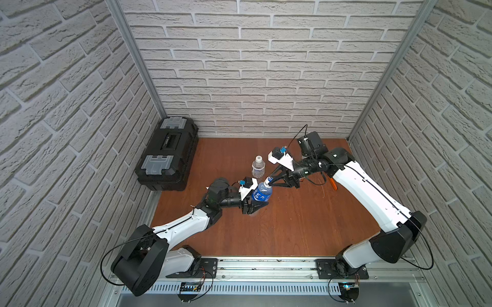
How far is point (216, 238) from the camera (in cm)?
83.5
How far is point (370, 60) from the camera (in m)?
0.884
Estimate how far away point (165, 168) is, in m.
0.848
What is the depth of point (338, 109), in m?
1.100
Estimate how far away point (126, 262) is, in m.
0.428
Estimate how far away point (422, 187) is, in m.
0.736
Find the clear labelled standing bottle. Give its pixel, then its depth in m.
(258, 168), 0.871 m
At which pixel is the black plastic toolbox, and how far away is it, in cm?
(165, 163), 87.0 cm
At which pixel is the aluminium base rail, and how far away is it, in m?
(248, 275), 0.761 m
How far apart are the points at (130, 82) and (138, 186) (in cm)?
48.4
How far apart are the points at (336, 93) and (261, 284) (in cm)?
99.6
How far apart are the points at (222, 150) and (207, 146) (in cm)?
10.9
